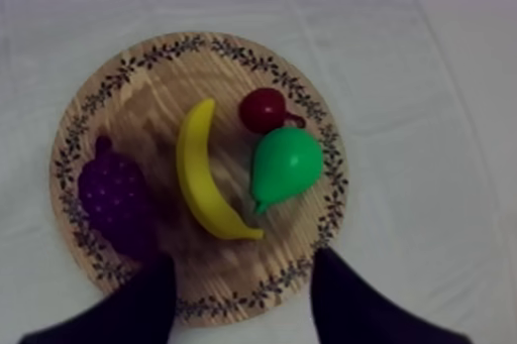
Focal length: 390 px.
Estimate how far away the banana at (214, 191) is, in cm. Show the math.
Actual size ≈ 12.4 cm
Endpoints: (186, 115), (232, 238)
Size in the image = sqrt((232 - 186)^2 + (238 - 115)^2) = 131 px
Distance = focal length * actual size / size in the image = 390 * 12.4 / 131 = 36.9 cm
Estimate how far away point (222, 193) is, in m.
0.39
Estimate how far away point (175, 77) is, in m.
0.39
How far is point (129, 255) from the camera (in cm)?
33.0
